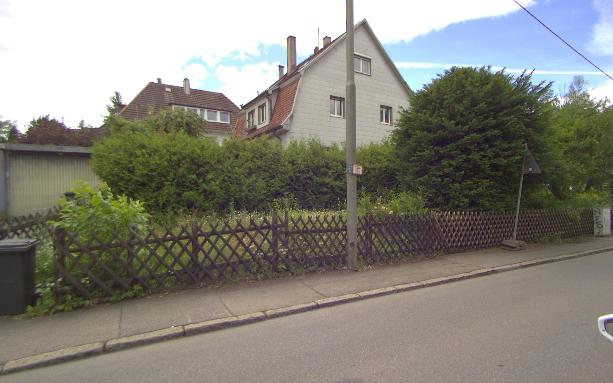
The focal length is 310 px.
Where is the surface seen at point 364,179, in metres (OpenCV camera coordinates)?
(2.09, -0.51, 11.89)

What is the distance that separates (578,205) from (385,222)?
1117 centimetres

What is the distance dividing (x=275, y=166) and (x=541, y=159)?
8.48 metres

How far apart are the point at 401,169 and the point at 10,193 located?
13.2 m

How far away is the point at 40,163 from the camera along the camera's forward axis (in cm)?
1092

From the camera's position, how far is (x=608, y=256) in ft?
27.1

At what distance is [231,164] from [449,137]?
6663 millimetres

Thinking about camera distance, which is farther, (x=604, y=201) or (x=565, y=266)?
(x=604, y=201)

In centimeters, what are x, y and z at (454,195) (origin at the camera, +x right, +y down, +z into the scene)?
(426, 5, 917)

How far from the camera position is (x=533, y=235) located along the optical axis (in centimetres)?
1052

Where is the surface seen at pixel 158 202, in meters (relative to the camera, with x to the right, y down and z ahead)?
(-4.03, 0.22, 8.40)

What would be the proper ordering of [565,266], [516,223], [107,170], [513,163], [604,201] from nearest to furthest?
[565,266]
[107,170]
[513,163]
[516,223]
[604,201]

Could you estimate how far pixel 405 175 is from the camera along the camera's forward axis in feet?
34.9

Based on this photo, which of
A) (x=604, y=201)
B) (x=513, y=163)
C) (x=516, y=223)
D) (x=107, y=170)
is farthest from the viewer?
(x=604, y=201)

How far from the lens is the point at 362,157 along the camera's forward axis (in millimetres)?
12251

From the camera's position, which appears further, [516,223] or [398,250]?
[516,223]

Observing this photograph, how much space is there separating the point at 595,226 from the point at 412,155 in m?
9.16

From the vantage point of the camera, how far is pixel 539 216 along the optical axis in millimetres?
10867

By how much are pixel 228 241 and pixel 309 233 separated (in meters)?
1.93

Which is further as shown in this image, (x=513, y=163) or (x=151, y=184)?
(x=513, y=163)

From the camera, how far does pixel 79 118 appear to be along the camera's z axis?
114ft

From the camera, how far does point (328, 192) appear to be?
11025 mm

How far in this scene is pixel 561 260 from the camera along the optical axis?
25.7 feet
